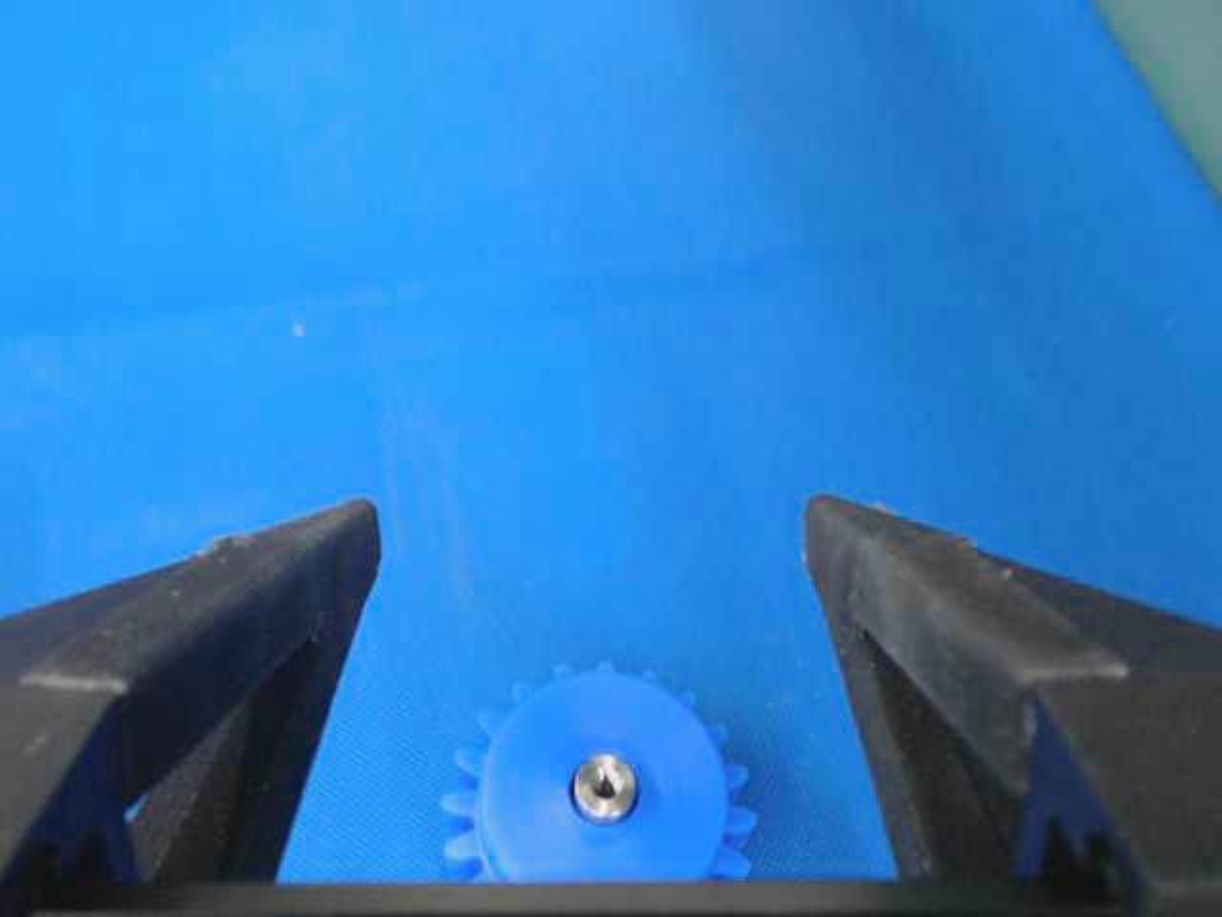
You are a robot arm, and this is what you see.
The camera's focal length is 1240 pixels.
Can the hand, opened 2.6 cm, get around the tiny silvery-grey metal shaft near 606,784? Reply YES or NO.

YES

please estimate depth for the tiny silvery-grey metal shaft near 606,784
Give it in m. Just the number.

0.238

